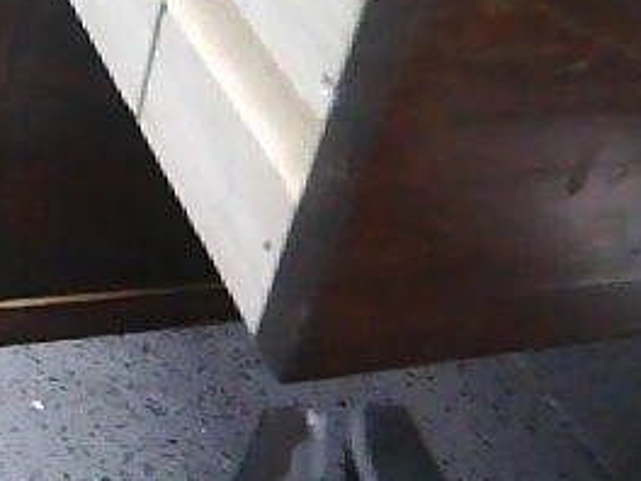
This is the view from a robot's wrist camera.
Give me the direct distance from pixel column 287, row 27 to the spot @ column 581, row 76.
Roughly 0.038 meters.

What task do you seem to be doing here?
I seem to be working near a pulled-out drawer of a dark wooden piece of furniture, perhaps to open or close it.

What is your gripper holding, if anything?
Nothing that I can see

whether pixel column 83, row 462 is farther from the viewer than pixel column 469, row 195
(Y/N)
Y.

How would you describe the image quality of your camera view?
Blurry and low resolution

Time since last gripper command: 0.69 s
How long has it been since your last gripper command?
It has been 0.69 s since my last gripper command.

